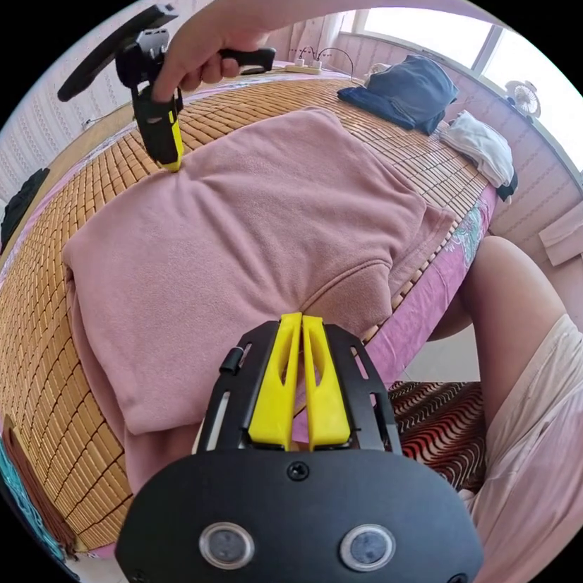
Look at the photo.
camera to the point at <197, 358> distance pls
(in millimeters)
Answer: ~140 millimeters
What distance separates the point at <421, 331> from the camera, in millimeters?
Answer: ~193 millimeters
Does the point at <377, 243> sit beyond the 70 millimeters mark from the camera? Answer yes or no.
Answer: Yes
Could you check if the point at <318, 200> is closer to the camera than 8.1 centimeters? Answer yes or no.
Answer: No
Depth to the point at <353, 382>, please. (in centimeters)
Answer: ~7.3 centimeters
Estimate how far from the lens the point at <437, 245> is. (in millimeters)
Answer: ~217 millimeters
